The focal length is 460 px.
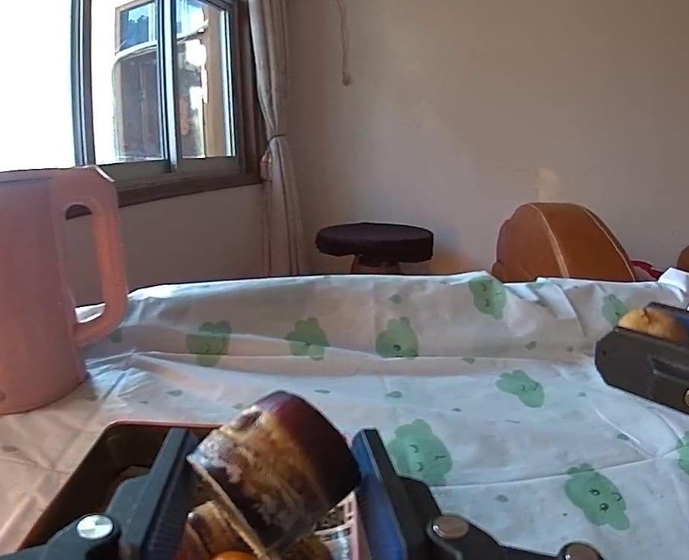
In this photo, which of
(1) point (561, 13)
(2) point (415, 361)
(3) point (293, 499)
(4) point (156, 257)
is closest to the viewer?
(3) point (293, 499)

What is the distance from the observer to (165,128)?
68.06 inches

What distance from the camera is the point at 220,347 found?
0.42 metres

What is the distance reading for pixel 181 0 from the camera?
1726 millimetres

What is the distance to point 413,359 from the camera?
0.43 m

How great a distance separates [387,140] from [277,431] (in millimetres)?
2577

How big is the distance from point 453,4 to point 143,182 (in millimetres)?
1994

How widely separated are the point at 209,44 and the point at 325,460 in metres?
2.40

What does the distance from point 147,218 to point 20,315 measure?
133.4 centimetres

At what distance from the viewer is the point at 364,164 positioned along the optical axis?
2570 mm

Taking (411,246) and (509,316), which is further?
(411,246)

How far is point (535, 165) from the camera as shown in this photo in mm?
2349

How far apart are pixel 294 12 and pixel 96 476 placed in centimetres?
283.0

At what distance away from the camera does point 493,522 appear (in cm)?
22.7

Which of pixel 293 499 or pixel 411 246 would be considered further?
pixel 411 246

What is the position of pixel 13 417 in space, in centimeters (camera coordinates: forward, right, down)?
(29.9, -28.3, 11.4)

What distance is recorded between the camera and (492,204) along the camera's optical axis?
8.065ft

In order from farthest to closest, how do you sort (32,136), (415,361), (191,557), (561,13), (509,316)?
(561,13) > (32,136) > (509,316) > (415,361) > (191,557)

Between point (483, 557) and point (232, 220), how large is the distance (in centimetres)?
218.1

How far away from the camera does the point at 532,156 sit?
7.665 feet

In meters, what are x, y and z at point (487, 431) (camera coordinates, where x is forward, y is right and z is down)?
(0.315, 0.111, 0.111)

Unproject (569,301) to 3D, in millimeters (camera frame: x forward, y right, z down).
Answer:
(488, 268, 19)

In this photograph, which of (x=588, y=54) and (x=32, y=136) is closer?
(x=32, y=136)
